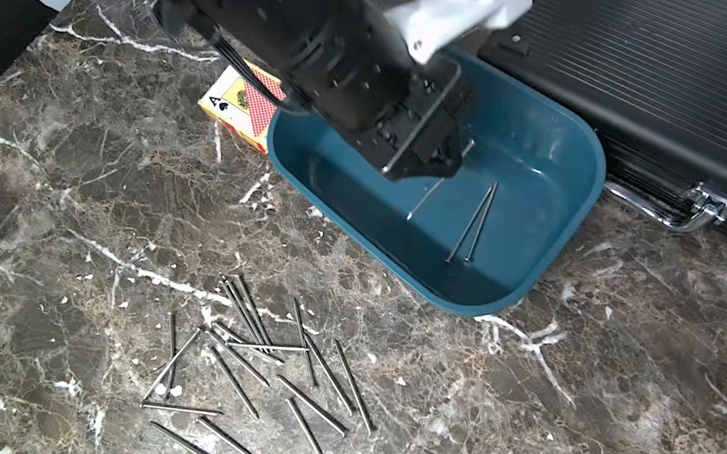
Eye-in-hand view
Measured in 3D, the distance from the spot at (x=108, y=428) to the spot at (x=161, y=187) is 21.5 centimetres.
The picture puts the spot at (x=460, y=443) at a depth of 29.5 centimetres.
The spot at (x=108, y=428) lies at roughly 36.0 centimetres from the camera.
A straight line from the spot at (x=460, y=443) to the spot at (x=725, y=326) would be 20.2 centimetres long.
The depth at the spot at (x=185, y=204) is 42.7 centimetres.
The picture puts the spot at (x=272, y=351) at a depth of 35.2 centimetres.
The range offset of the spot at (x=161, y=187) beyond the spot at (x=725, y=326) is 15.7 centimetres.
